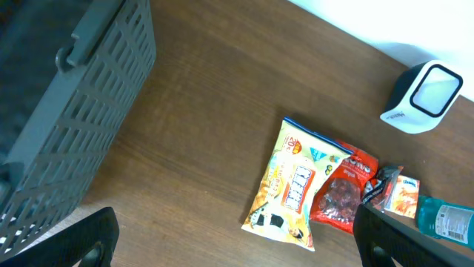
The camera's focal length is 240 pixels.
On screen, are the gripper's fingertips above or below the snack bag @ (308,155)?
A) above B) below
B) below
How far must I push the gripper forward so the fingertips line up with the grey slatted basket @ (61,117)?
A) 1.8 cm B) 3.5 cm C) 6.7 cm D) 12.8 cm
D) 12.8 cm
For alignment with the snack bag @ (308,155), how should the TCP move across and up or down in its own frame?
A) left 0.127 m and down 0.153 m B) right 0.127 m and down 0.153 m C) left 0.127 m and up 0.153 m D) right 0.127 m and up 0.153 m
B) right 0.127 m and down 0.153 m
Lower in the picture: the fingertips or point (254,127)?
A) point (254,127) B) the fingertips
B) the fingertips
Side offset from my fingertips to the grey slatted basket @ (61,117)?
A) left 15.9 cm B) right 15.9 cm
A) left 15.9 cm
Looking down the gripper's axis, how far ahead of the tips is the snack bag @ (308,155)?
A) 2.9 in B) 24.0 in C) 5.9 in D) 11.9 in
D) 11.9 in
